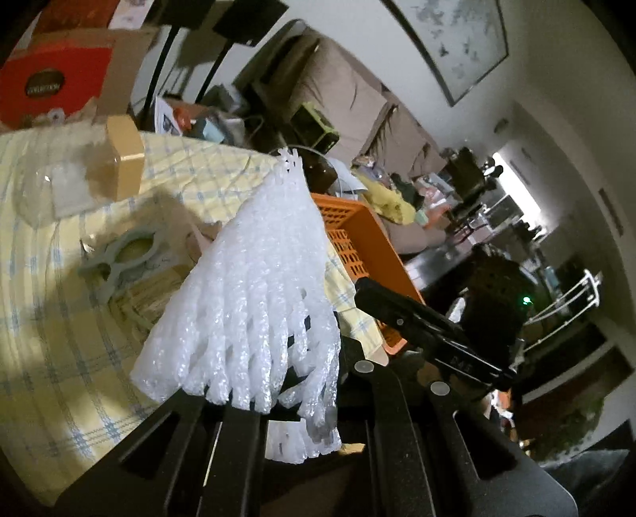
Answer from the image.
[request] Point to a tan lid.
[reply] x=123, y=159
